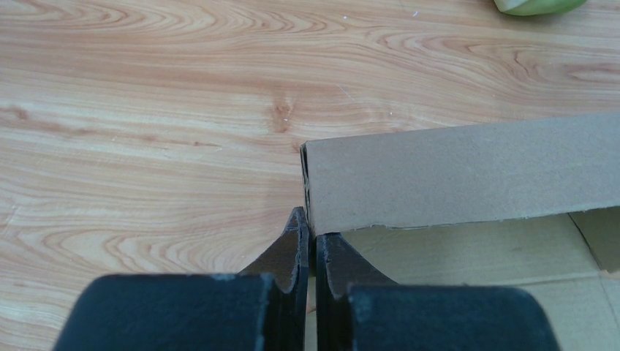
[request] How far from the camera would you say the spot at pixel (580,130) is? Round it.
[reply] 12 centimetres
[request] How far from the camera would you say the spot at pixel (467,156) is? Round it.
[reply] 12 centimetres
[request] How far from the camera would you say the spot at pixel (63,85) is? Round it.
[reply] 26 centimetres
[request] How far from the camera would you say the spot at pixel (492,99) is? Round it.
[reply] 25 centimetres
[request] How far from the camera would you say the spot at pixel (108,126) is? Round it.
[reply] 25 centimetres
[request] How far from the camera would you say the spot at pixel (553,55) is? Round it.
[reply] 27 centimetres
